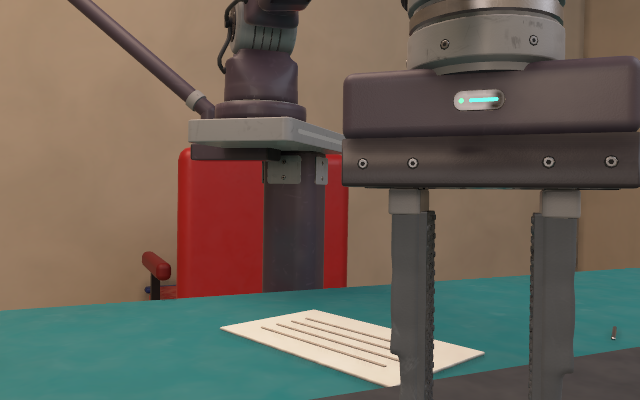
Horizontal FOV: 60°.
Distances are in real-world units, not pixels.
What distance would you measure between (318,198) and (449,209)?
83.59 inches

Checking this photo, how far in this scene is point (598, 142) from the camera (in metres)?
0.198

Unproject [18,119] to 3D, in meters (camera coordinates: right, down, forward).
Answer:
(-1.112, -0.297, 2.029)

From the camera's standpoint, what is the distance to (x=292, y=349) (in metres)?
0.478

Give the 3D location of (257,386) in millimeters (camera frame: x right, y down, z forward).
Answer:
(-45, 134, 396)

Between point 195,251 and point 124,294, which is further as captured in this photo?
point 124,294

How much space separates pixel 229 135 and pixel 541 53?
0.542 m

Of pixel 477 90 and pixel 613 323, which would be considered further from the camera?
pixel 613 323

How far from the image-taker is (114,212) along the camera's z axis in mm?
2179

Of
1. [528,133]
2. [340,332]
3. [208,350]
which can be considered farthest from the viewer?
[340,332]

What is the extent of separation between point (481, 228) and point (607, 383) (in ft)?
8.790

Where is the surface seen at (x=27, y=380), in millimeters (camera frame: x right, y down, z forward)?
(-212, 131, 400)

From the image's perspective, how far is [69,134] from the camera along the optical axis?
210.3 centimetres

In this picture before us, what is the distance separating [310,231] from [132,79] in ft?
5.302

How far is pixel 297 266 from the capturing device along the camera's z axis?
852 mm

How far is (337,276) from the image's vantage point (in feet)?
6.294

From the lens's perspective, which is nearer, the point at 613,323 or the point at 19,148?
the point at 613,323

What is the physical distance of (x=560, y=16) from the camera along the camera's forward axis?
0.215 meters

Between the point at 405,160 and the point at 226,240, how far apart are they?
5.138 ft

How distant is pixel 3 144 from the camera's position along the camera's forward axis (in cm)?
201.1

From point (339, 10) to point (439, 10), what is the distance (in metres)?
2.504

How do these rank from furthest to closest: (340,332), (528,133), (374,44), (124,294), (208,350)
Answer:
1. (374,44)
2. (124,294)
3. (340,332)
4. (208,350)
5. (528,133)

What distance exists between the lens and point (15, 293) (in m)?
2.039
